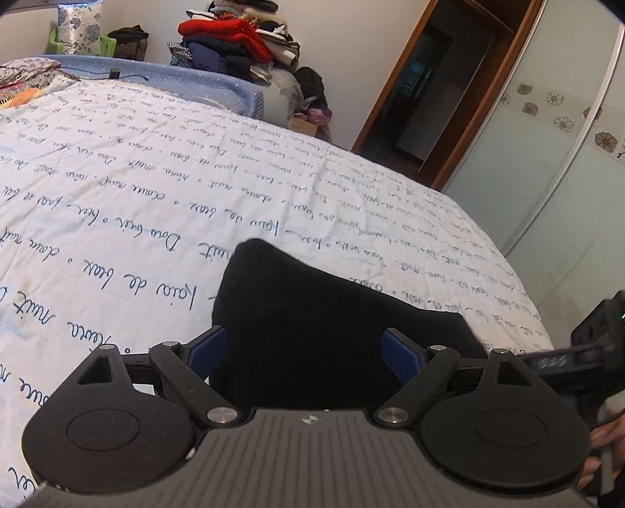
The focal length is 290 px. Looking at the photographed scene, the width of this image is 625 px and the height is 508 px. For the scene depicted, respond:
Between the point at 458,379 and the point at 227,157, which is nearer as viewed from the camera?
the point at 458,379

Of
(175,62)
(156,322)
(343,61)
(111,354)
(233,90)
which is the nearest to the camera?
(111,354)

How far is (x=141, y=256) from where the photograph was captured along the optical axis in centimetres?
24.2

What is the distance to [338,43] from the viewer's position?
1.925 metres

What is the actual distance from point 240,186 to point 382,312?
258 mm

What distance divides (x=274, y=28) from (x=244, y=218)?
2064 mm

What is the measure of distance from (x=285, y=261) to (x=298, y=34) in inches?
97.37

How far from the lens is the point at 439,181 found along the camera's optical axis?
5.262 feet

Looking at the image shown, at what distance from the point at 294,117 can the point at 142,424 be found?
7.678 ft

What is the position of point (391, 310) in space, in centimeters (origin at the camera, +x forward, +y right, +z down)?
(28.9, 8.6, 4.7)

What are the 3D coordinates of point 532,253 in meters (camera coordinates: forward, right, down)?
(0.808, 0.793, -0.040)

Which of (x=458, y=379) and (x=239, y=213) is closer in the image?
(x=458, y=379)

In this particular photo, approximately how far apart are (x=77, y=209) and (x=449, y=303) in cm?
49.9

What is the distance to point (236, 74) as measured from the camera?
1.563m

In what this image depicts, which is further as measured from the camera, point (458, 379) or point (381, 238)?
point (381, 238)

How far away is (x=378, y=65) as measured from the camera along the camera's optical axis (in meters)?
2.051

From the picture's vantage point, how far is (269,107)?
5.952ft

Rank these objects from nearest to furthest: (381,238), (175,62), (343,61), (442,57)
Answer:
(381,238) < (175,62) < (343,61) < (442,57)

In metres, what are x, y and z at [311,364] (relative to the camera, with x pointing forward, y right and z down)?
(0.217, 0.003, 0.077)

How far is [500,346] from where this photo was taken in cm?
36.2

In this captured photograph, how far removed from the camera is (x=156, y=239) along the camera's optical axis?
10.42 inches

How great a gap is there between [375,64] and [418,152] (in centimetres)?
193.6

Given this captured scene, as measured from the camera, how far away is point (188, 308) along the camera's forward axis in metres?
0.227
